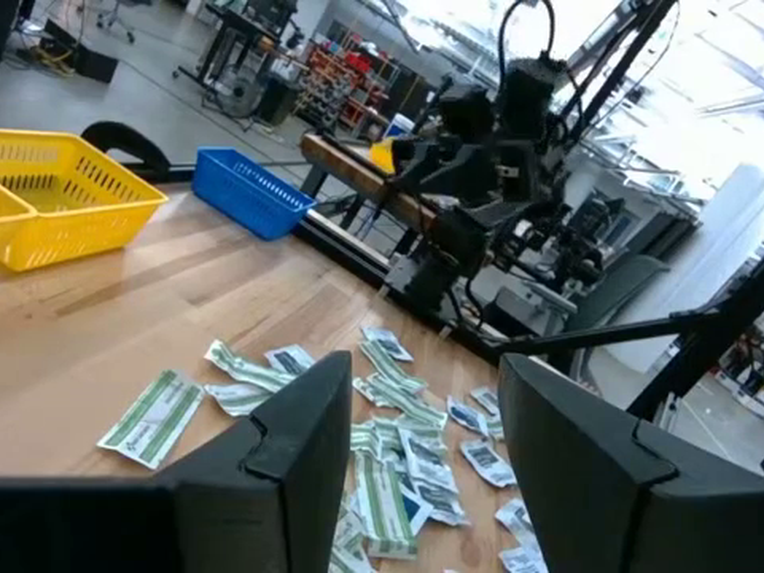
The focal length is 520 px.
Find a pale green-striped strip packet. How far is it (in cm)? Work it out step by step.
Location: (147, 430)
Opposite edges: (133, 405), (178, 435)
Span in pixels = √((178 - 133)² + (435 - 405)²) = 54 px
Physical span ≈ 3.4 cm
Distance = focal length × physical span / span in pixels = 520 × 3.4 / 54 = 32.7 cm
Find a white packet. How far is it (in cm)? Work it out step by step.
Location: (487, 462)
Opposite edges: (471, 441), (507, 486)
Span in pixels = √((507 - 471)² + (486 - 441)²) = 58 px
Physical span ≈ 5.3 cm
Distance = focal length × physical span / span in pixels = 520 × 5.3 / 58 = 47.5 cm
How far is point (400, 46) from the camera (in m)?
4.02
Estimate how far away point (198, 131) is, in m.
3.83
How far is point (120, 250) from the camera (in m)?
0.46
